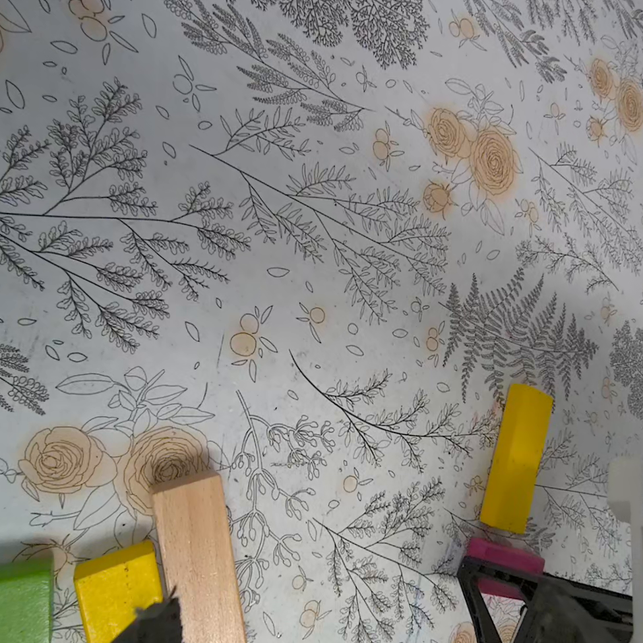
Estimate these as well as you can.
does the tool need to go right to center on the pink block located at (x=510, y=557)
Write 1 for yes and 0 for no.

1

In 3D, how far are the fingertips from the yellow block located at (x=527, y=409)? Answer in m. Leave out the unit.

0.24

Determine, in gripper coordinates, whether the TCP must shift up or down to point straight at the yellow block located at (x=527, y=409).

down

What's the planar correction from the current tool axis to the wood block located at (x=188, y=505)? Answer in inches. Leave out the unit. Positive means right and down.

[-3, 2]

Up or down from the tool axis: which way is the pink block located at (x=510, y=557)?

down

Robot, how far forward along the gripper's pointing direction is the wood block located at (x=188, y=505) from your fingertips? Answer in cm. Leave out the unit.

9

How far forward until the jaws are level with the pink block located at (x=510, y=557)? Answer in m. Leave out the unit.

0.14

